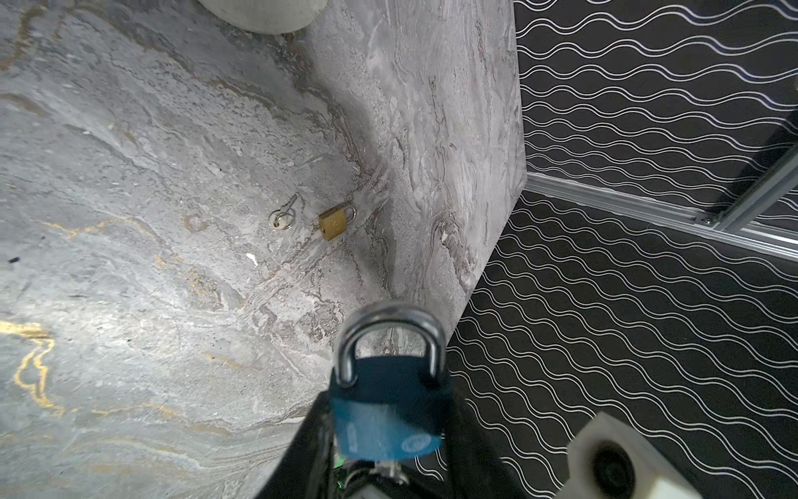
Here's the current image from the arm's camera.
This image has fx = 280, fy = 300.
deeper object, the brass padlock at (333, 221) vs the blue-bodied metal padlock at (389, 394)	brass padlock
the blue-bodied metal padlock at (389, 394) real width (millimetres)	36
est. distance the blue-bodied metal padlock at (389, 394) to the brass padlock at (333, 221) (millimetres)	202
